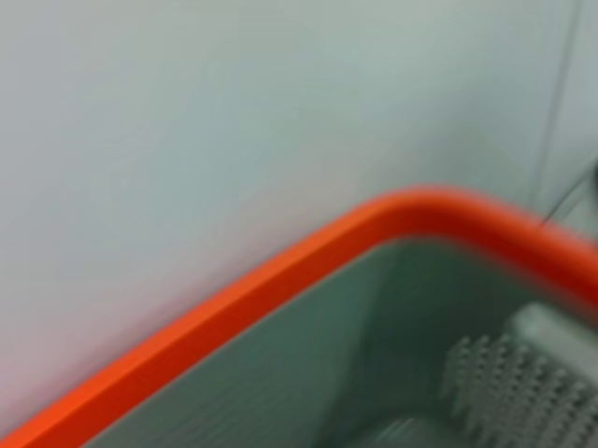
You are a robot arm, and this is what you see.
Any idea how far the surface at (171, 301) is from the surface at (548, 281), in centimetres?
16.7
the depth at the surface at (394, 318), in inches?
12.8
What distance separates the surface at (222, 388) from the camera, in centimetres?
27.3
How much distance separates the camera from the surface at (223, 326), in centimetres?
25.0
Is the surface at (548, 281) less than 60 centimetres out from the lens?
Yes.
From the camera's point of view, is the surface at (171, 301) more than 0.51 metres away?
No.
